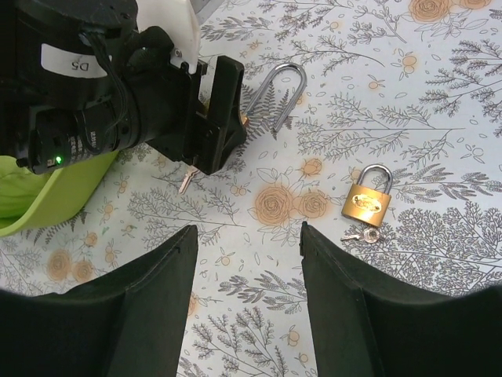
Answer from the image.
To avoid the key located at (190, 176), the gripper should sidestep right.
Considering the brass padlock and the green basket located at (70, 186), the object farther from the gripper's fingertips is the green basket.
